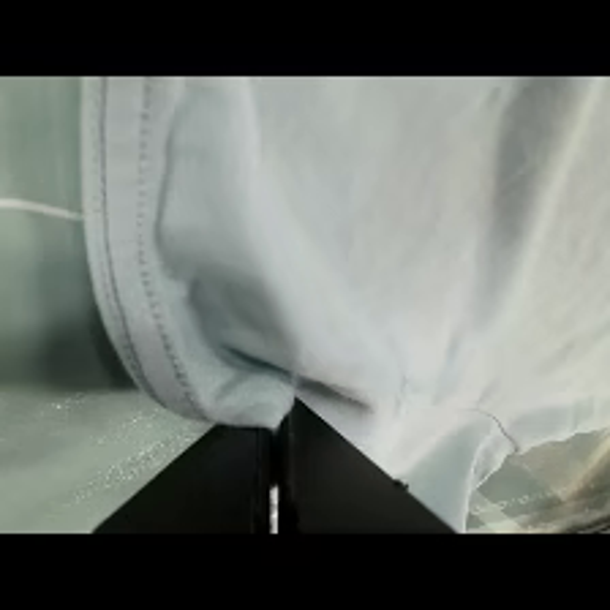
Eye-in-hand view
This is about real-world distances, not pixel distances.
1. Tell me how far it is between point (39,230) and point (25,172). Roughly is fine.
About 10 mm, straight-line.
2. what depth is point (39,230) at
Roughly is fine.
About 104 mm from the camera.
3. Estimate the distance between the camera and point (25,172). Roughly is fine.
Roughly 98 mm from the viewpoint.
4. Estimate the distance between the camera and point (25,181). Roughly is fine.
I'd estimate 99 mm.
